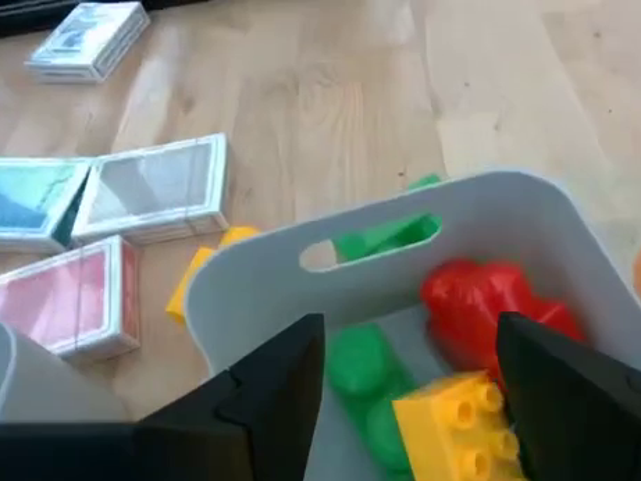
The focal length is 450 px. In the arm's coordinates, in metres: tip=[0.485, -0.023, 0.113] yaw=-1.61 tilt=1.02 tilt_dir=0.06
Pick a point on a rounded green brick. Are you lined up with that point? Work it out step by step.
Rounded green brick: at (362, 364)
Going straight down, the gripper lands at: (420, 392)
Gap right in the image ≈ -0.024 m
Gap up in the image ≈ 0.021 m
Image right, in the arm's axes = (cos(yaw), sin(yaw)) = (cos(-1.61), sin(-1.61)) = (-0.039, -0.999)
Image up, in the arm's axes = (-sin(yaw), cos(yaw)) = (0.999, -0.039)
Move = gap right · image right + gap up · image up = -0.024 · (-0.039, -0.999) + 0.021 · (0.999, -0.039) = (0.022, 0.023) m
New position = tip + move = (0.485, -0.023) + (0.022, 0.023) = (0.507, 0.000) m
Length of the move = √(0.022² + 0.023²) = 0.032 m
Lined up (within 0.02 m)? 0.032 ≥ 0.02, so no
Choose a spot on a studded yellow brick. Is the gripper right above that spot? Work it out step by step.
Studded yellow brick: at (465, 420)
Going straight down, the gripper lands at: (420, 392)
Gap right in the image ≈ 0.012 m
Gap up in the image ≈ -0.009 m
Image right, in the arm's axes = (cos(yaw), sin(yaw)) = (cos(-1.61), sin(-1.61)) = (-0.039, -0.999)
Image up, in the arm's axes = (-sin(yaw), cos(yaw)) = (0.999, -0.039)
Move = gap right · image right + gap up · image up = 0.012 · (-0.039, -0.999) + (-0.009) · (0.999, -0.039) = (-0.009, -0.012) m
New position = tip + move = (0.485, -0.023) + (-0.009, -0.012) = (0.476, -0.035) m
Length of the move = √((-0.009)² + (-0.012)²) = 0.015 m
Lined up (within 0.02 m)? 0.015 < 0.02, so yes
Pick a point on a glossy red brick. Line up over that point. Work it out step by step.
Glossy red brick: at (476, 305)
Going straight down, the gripper lands at: (420, 392)
Gap right in the image ≈ 0.021 m
Gap up in the image ≈ 0.028 m
Image right, in the arm's axes = (cos(yaw), sin(yaw)) = (cos(-1.61), sin(-1.61)) = (-0.039, -0.999)
Image up, in the arm's axes = (-sin(yaw), cos(yaw)) = (0.999, -0.039)
Move = gap right · image right + gap up · image up = 0.021 · (-0.039, -0.999) + 0.028 · (0.999, -0.039) = (0.027, -0.022) m
New position = tip + move = (0.485, -0.023) + (0.027, -0.022) = (0.512, -0.045) m
Length of the move = √(0.027² + (-0.022)²) = 0.035 m
Lined up to begin with (within 0.02 m)? 0.035 ≥ 0.02, so no
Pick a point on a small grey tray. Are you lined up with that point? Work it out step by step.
Small grey tray: at (573, 264)
Going straight down, the gripper lands at: (420, 392)
Gap right in the image ≈ 0.056 m
Gap up in the image ≈ 0.039 m
Image right, in the arm's axes = (cos(yaw), sin(yaw)) = (cos(-1.61), sin(-1.61)) = (-0.039, -0.999)
Image up, in the arm's axes = (-sin(yaw), cos(yaw)) = (0.999, -0.039)
Move = gap right · image right + gap up · image up = 0.056 · (-0.039, -0.999) + 0.039 · (0.999, -0.039) = (0.037, -0.057) m
New position = tip + move = (0.485, -0.023) + (0.037, -0.057) = (0.522, -0.080) m
Length of the move = √(0.037² + (-0.057)²) = 0.068 m
Lined up (within 0.02 m)? 0.068 ≥ 0.02, so no
